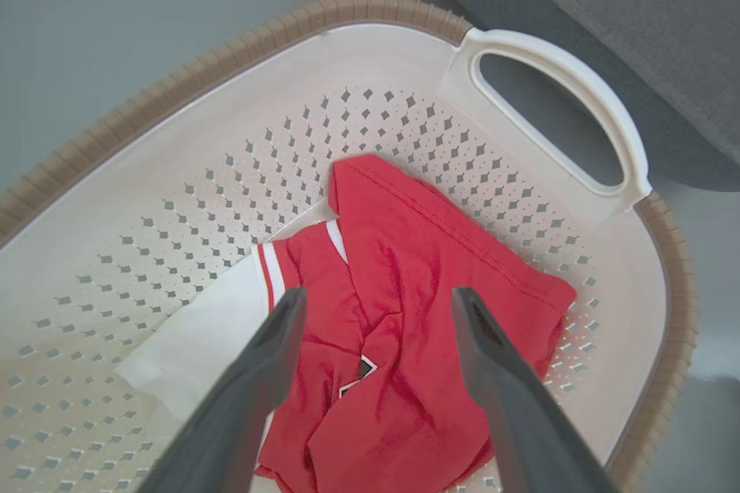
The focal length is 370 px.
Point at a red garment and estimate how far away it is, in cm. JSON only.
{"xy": [371, 448], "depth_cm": 22.1}
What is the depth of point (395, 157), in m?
0.266
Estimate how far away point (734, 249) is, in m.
0.395
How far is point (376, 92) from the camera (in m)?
0.221
